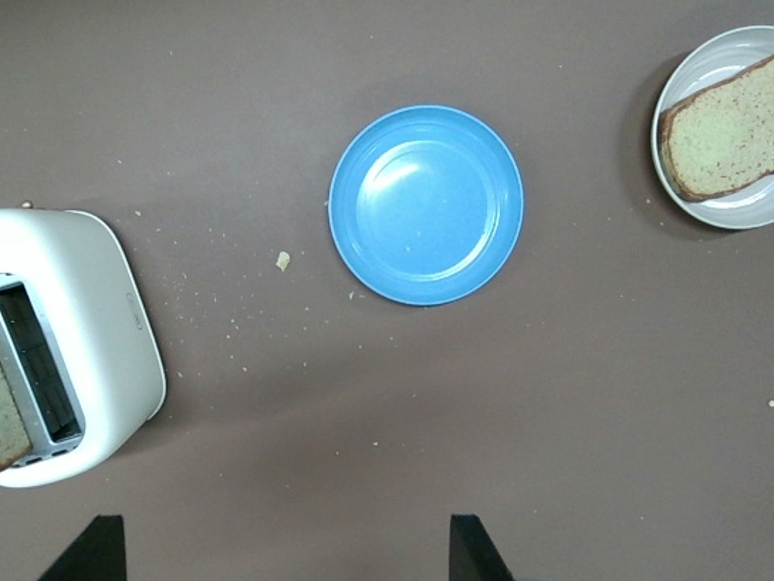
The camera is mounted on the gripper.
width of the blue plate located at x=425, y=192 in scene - 20 centimetres
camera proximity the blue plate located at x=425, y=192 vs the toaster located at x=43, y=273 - The toaster
